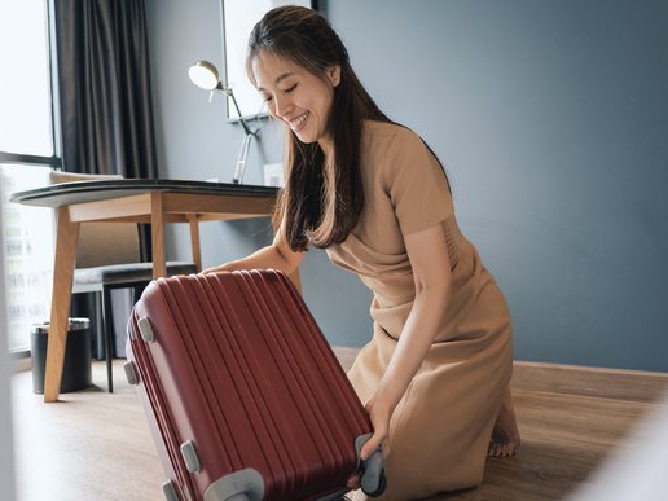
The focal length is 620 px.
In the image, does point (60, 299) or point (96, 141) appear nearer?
point (60, 299)

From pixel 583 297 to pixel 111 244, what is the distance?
2.13m

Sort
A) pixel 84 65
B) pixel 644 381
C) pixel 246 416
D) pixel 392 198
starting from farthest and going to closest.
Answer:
pixel 84 65 → pixel 644 381 → pixel 392 198 → pixel 246 416

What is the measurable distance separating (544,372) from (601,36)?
1061 mm

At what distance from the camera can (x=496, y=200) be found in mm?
2122

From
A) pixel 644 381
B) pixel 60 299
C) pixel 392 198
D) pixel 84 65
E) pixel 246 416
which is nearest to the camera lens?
pixel 246 416

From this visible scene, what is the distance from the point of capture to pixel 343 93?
1.16 metres

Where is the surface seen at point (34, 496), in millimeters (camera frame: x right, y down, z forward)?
(-648, 532, 1312)

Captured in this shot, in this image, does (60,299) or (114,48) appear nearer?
(60,299)

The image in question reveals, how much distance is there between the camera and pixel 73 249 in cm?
224

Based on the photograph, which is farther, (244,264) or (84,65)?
(84,65)

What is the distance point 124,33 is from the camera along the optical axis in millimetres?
3407

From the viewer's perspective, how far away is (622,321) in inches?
74.0

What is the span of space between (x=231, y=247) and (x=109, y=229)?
60cm

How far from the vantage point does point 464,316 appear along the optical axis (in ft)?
4.42

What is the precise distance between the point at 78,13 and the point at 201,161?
1.01 meters

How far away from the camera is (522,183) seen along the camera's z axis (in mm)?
2057

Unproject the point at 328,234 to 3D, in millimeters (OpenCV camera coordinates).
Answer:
(-11, -30, 1193)

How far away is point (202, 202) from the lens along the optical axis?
78.9 inches

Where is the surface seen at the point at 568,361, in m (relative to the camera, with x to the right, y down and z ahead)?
(0.75, 0.36, 1.98)

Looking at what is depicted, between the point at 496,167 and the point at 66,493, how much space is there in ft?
5.27

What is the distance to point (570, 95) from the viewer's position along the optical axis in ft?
6.42

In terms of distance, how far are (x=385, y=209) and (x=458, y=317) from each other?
33 centimetres
